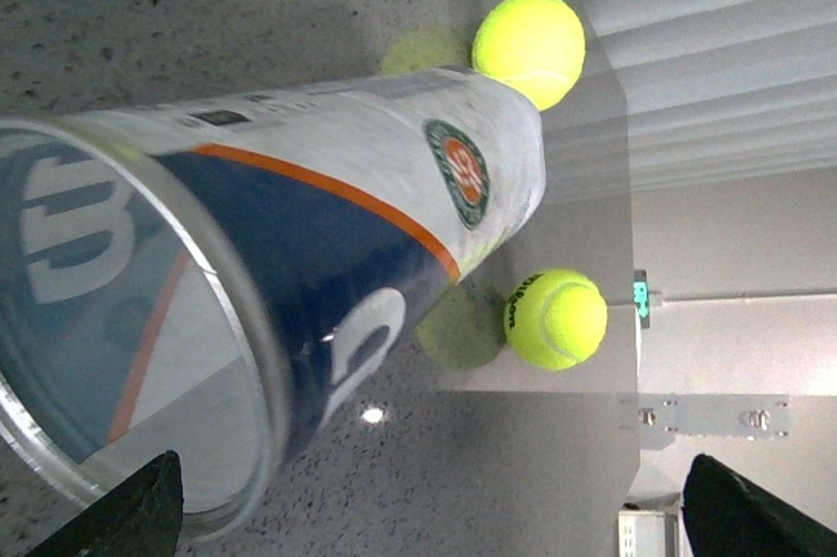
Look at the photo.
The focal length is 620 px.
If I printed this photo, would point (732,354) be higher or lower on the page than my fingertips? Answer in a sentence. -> In the photo, point (732,354) appears higher than the fingertips.
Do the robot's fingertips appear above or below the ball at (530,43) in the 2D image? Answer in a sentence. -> In the 2D image, the robot's fingertips are below the ball at (530,43).
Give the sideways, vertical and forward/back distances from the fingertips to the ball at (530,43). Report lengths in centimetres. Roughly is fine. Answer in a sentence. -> The ball at (530,43) is 8cm to the right, 5cm up and 31cm forward.
